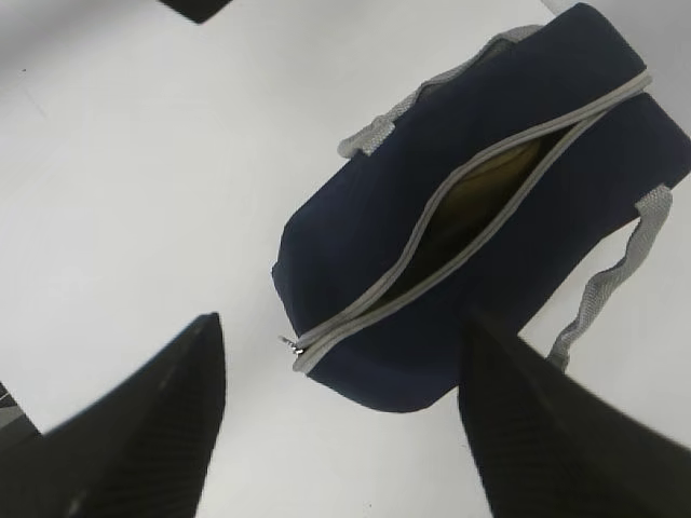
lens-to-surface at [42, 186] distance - 45.5 centimetres
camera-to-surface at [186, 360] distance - 9.5 centimetres
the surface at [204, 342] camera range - 10.2 centimetres
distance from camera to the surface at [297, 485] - 42.0 centimetres
